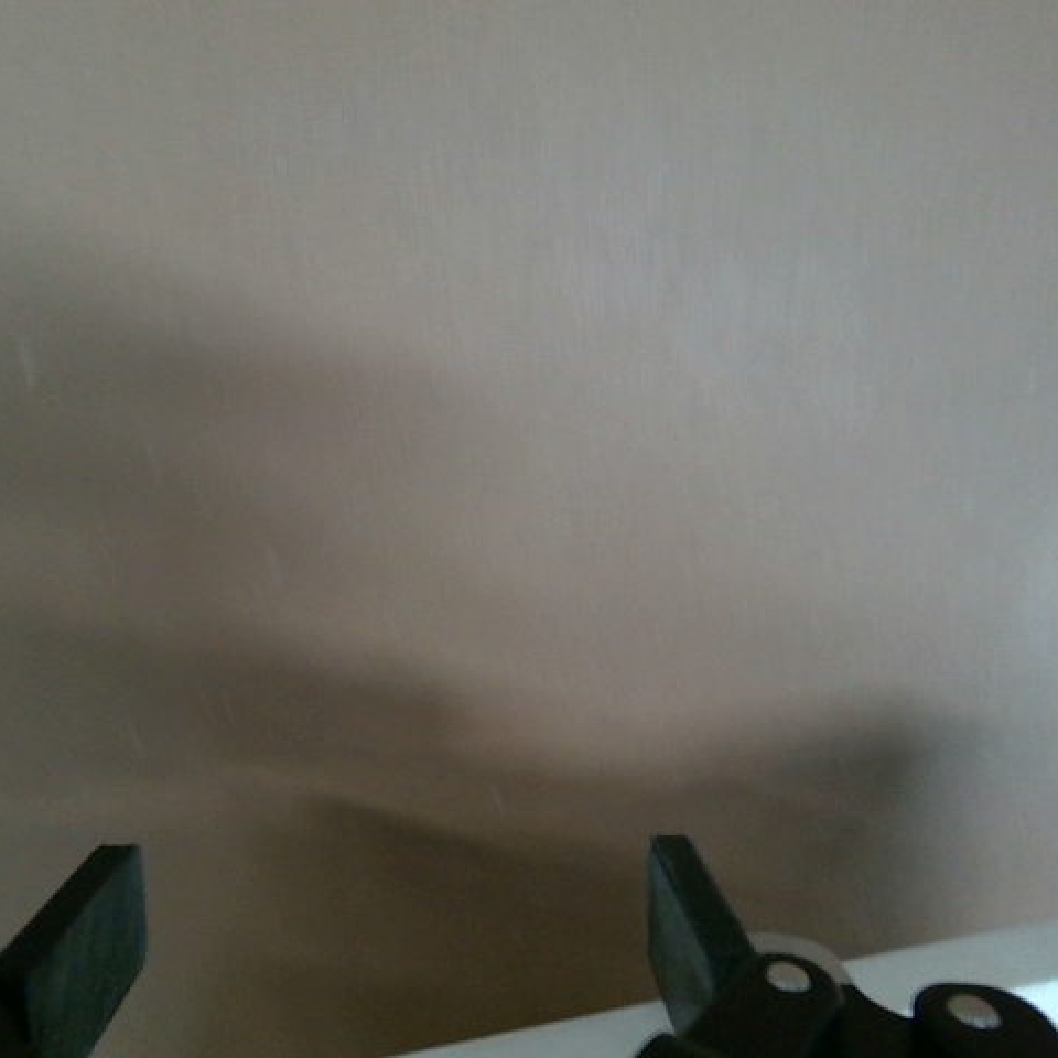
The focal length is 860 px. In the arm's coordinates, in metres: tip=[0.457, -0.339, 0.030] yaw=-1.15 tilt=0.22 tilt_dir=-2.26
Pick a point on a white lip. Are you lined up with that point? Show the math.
White lip: pixel (1034, 959)
Spot straight below the gripper: (393, 751)
Error right in the image ≈ 0.144 m
Error up in the image ≈ -0.046 m
Image right, in the arm's axes = (cos(yaw), sin(yaw)) = (cos(-1.15), sin(-1.15)) = (0.408, -0.913)
Image up, in the arm's axes = (-sin(yaw), cos(yaw)) = (0.913, 0.408)
Move = error right × image right + error up × image up = 0.144 × (0.408, -0.913) + (-0.046) × (0.913, 0.408) = (0.017, -0.150) m
Goal = tip + move = (0.457, -0.339) + (0.017, -0.150) = (0.474, -0.489) m
Distance to move = √(0.017² + (-0.150)²) = 0.151 m
Lined up (within 0.02 m)? 0.151 ≥ 0.02, so no
